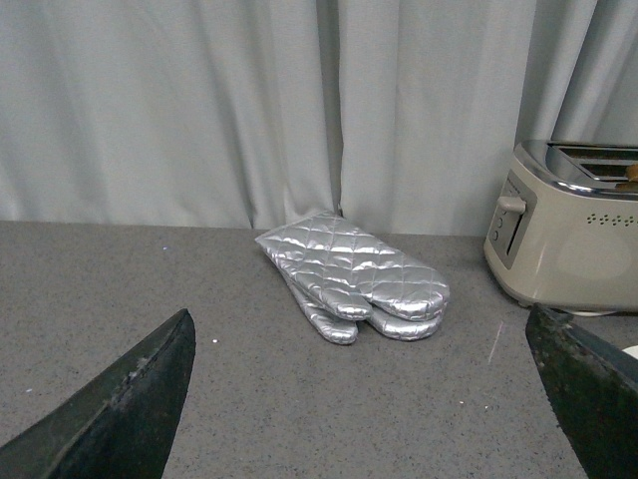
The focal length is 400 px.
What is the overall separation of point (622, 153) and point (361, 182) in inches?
13.90

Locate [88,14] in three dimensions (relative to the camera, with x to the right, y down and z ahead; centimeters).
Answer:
(-30.3, -30.4, 51.9)

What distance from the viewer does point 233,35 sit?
53.5 centimetres

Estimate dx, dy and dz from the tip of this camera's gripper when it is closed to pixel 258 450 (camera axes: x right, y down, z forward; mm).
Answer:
(-65, 168, 258)

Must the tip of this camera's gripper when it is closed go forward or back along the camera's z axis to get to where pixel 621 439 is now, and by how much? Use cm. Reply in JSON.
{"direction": "back", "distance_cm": 3.0}

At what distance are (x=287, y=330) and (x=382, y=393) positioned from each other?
0.454 feet

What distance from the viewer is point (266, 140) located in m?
0.618

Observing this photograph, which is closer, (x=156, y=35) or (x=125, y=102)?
(x=156, y=35)

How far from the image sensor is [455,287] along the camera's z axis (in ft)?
1.873

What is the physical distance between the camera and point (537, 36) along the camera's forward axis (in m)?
0.535

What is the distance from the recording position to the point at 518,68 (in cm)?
53.8

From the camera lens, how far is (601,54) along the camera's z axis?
0.529 meters

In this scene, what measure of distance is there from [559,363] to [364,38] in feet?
1.694

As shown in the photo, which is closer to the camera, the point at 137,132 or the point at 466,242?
the point at 137,132

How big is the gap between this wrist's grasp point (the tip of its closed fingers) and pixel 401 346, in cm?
39.6

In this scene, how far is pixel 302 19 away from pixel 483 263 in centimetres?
43.8

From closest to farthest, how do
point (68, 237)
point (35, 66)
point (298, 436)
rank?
1. point (298, 436)
2. point (35, 66)
3. point (68, 237)

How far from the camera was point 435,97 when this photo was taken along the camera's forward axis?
22.37 inches

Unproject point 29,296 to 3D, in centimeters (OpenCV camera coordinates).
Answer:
(-38.5, 6.8, 52.4)

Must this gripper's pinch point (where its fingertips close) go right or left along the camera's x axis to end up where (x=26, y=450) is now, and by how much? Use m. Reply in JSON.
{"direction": "left", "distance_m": 0.054}

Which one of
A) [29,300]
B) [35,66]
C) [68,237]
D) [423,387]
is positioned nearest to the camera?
[423,387]

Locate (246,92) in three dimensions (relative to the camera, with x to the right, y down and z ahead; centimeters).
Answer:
(-10.4, -22.2, 57.5)

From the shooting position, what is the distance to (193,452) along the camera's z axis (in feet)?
1.169

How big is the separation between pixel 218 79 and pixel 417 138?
0.997 feet

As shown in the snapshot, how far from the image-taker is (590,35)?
0.531 metres

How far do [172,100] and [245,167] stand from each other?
142mm

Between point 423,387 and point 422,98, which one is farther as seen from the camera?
point 422,98
